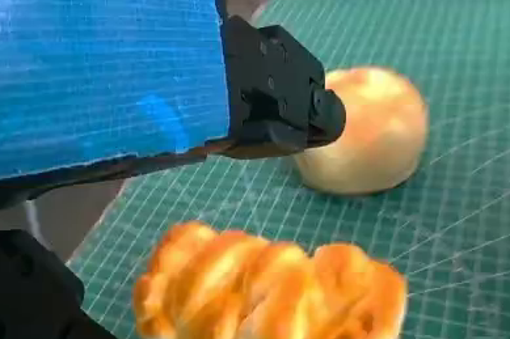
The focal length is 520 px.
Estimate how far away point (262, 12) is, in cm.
46.3
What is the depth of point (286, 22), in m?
0.44
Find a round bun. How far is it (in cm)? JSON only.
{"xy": [363, 128], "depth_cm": 25.5}
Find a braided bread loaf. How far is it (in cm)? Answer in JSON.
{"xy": [272, 326], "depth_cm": 18.6}
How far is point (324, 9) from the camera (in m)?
0.44
